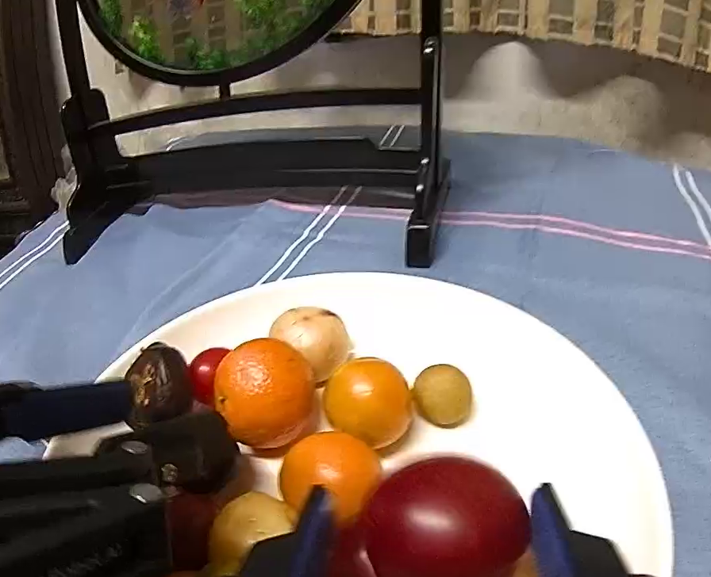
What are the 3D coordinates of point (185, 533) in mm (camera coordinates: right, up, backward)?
(-63, -82, -149)

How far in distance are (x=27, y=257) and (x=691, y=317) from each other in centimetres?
57.3

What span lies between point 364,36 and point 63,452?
829 millimetres

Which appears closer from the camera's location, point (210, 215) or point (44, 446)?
point (44, 446)

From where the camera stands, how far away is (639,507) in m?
0.134

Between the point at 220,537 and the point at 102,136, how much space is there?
0.427m

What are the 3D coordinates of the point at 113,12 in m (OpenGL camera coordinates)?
(-0.228, 0.259, -0.354)

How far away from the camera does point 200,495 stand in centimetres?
16.7

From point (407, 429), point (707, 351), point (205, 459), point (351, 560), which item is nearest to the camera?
point (351, 560)

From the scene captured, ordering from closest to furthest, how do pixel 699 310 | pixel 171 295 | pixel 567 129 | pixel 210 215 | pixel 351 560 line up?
pixel 351 560 → pixel 699 310 → pixel 171 295 → pixel 210 215 → pixel 567 129

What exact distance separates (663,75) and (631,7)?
6.24 inches

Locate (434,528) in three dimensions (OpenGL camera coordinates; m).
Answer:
(0.016, -0.053, -0.097)

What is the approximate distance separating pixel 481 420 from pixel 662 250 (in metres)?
0.202

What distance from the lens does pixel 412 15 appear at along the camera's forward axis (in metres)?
0.763

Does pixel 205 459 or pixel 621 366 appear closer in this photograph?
pixel 205 459

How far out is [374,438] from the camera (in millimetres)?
185

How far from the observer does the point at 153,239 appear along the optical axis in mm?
401

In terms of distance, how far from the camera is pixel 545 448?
0.591ft

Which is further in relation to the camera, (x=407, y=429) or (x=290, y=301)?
(x=290, y=301)

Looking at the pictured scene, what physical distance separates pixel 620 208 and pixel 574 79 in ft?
2.069

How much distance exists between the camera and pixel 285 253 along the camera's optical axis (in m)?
0.366

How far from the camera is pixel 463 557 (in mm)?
93

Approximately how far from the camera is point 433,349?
0.235 m
